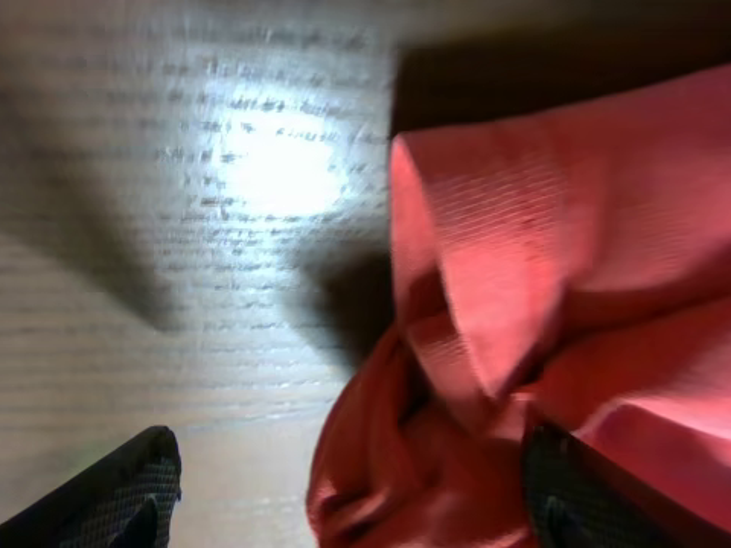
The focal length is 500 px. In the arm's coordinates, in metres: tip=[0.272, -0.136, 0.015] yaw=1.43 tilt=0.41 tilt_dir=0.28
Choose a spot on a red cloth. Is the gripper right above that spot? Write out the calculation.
Red cloth: at (614, 223)
Where the gripper would land: (327, 335)
Error right in the image: about 0.043 m
Error up in the image: about 0.044 m
Image right, in the arm's axes = (cos(yaw), sin(yaw)) = (cos(1.43), sin(1.43)) = (0.140, 0.990)
Image up, in the arm's axes = (-sin(yaw), cos(yaw)) = (-0.990, 0.140)
Move = error right * image right + error up * image up = 0.043 * (0.140, 0.990) + 0.044 * (-0.990, 0.140) = (-0.038, 0.049) m
Goal = tip + move = (0.272, -0.136) + (-0.038, 0.049) = (0.234, -0.087) m
Length of the move = sqrt((-0.038)^2 + 0.049^2) = 0.062 m
Lined up (within 0.02 m)? 0.062 >= 0.02, so no
